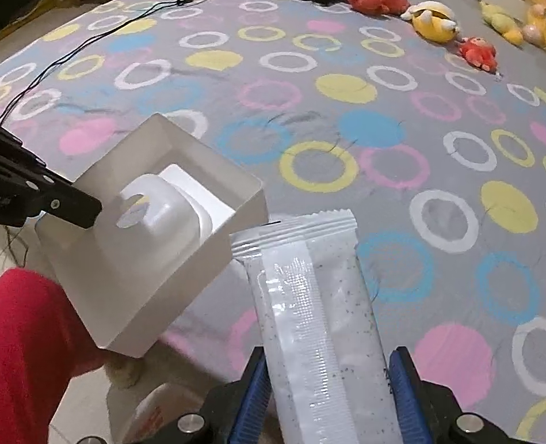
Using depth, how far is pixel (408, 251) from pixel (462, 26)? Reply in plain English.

43.7 in or so.

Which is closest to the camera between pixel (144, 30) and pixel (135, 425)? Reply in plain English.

It looks like pixel (135, 425) is nearer.

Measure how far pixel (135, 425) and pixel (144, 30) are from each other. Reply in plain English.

Just about 33.2 in.

